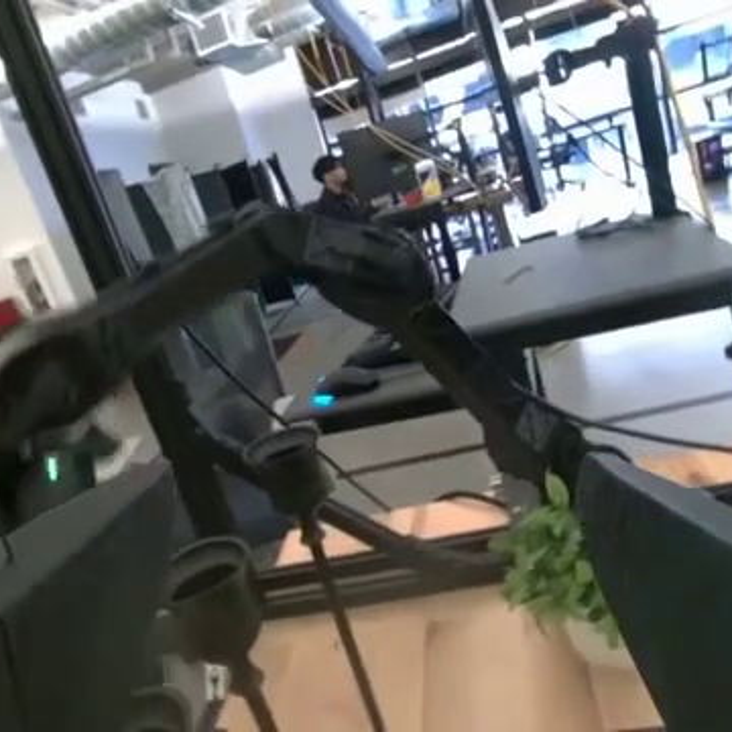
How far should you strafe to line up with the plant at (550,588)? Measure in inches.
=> 6.3 inches right or so.
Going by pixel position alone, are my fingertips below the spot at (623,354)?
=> Yes.
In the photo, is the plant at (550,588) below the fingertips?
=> Yes.
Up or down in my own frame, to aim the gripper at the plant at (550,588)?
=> Move the gripper down.
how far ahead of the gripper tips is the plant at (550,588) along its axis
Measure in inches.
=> The plant at (550,588): 11.9 inches.
